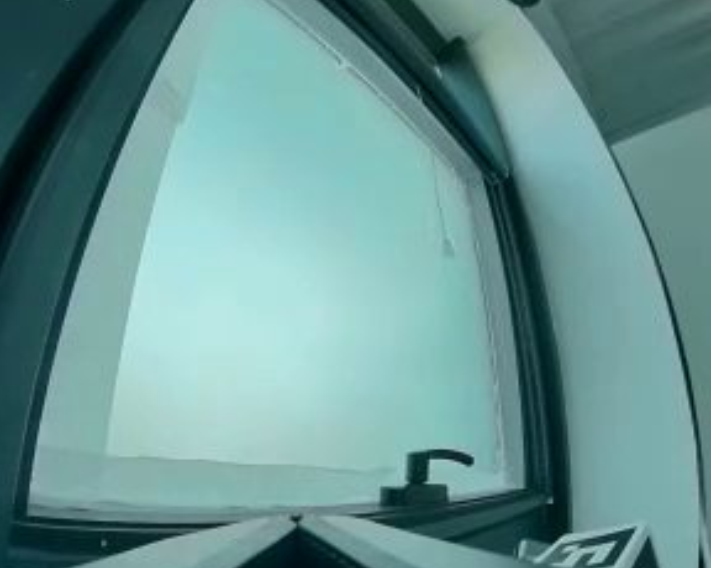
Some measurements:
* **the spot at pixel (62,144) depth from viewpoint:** 160 mm
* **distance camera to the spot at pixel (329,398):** 372 mm
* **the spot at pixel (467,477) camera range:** 562 mm
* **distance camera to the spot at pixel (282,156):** 442 mm
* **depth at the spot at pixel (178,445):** 237 mm
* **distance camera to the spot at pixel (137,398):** 225 mm
